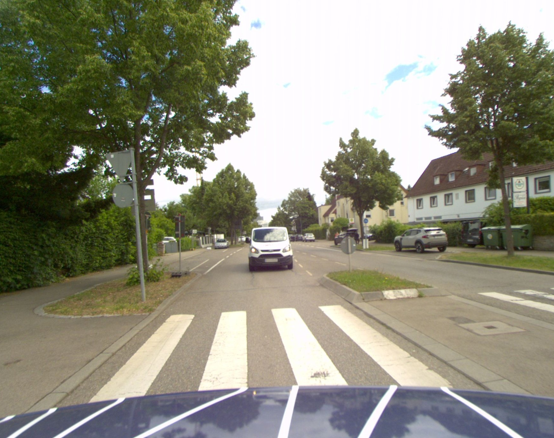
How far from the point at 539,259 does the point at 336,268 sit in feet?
27.7

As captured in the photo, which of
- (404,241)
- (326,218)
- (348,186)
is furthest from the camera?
(326,218)

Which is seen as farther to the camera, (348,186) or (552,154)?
(348,186)

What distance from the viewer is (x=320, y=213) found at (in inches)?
3066

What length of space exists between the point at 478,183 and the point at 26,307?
36.8 m

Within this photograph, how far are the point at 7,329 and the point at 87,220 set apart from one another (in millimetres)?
6394

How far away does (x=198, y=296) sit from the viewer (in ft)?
27.8

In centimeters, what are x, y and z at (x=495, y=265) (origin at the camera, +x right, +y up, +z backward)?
(874, -187, -1086)

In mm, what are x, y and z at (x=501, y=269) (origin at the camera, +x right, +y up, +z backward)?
(8504, -1896, -10254)

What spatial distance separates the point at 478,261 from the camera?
40.4ft

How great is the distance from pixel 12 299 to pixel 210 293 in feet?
18.5

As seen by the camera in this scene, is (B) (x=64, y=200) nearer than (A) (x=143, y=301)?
No

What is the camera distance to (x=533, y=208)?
16.3m

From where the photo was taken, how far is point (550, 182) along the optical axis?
25.5 m

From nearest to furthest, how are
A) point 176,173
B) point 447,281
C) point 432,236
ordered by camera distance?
1. point 447,281
2. point 176,173
3. point 432,236

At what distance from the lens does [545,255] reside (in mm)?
13039

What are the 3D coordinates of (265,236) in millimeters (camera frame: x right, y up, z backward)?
(-512, -896, -14428)

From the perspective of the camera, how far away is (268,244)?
1280 centimetres

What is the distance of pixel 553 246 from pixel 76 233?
22781mm

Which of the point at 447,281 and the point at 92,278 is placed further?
the point at 92,278

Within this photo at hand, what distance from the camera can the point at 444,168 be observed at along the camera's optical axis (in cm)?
3862

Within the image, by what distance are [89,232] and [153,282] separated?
6.17 meters

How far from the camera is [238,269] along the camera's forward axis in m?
15.0
